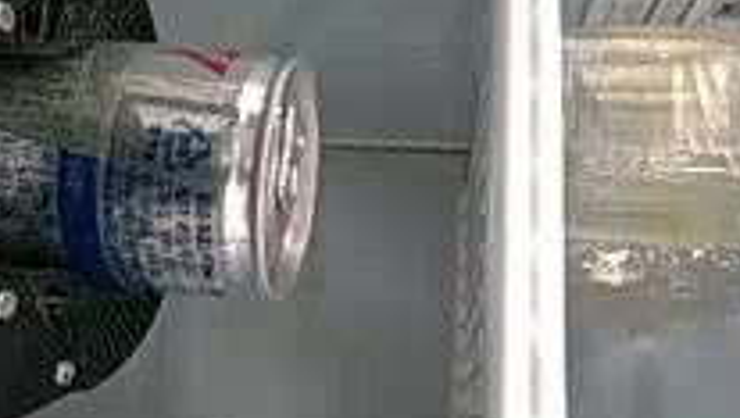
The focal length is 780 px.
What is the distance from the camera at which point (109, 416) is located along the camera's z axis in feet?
1.669

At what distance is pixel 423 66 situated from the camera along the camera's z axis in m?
0.381

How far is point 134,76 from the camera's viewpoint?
0.486 feet

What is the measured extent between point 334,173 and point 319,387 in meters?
0.140

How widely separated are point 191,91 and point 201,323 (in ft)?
1.274

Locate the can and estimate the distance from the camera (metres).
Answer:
(230, 169), 0.145 metres

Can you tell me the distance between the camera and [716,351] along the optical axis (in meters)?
0.490

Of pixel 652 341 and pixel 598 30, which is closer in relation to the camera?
pixel 598 30

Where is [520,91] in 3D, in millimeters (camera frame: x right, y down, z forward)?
(31, -25, 159)

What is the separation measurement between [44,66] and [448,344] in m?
0.387

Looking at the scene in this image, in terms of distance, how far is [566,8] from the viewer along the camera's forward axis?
12.30 inches

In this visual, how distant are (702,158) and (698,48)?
0.031 meters

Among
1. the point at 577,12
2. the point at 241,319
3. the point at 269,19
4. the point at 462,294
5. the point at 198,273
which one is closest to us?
the point at 198,273

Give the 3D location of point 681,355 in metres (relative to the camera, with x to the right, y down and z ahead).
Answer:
(0.198, 0.093, 0.492)

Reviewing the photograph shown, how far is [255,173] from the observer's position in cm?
14.7

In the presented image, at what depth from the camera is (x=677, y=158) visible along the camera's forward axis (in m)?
0.193

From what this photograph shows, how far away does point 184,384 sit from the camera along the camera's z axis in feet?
1.673
